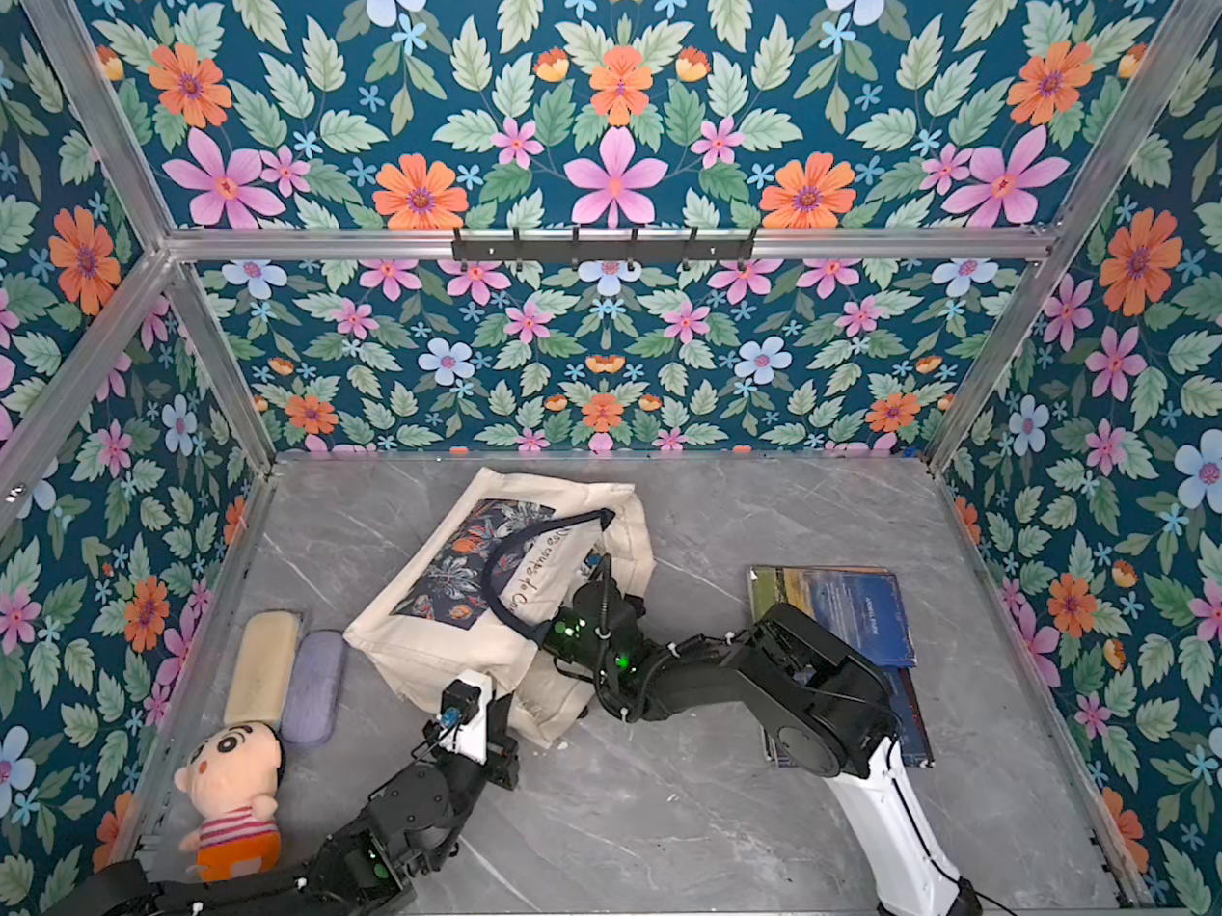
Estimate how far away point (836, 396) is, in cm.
117.4
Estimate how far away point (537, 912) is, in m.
0.785
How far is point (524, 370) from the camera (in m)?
1.136
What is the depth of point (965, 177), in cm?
89.5
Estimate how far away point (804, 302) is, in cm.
104.2
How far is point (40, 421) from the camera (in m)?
0.723
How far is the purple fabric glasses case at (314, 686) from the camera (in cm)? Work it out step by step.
Physical size ~ 16.1 cm
Edge pixels: (302, 747), (326, 626)
Size in pixels = sqrt((326 - 302)**2 + (747 - 626)**2) = 123 px
Focal length ~ 710 px
Depth = focal length * physical size / size in pixels = 710 * 16.1 / 123 = 92.9 cm
